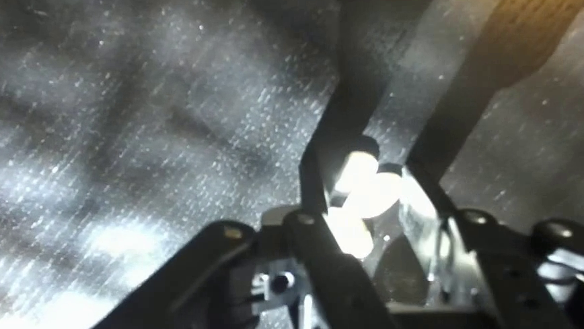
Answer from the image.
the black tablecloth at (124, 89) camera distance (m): 0.157
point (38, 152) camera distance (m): 0.164
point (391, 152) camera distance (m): 0.169
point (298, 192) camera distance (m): 0.173
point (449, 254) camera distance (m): 0.134
